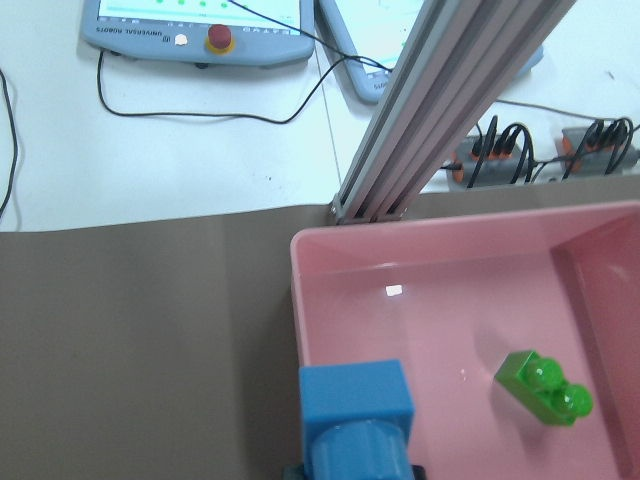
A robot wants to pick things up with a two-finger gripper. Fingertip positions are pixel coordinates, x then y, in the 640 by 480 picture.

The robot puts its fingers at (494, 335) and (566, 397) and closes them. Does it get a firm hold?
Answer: No

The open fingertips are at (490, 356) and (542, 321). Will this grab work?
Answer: No

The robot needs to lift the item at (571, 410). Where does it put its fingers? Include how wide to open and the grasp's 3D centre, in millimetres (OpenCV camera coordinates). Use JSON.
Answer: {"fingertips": [[509, 406], [573, 371]], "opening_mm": 74, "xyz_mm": [199, 131, 417]}

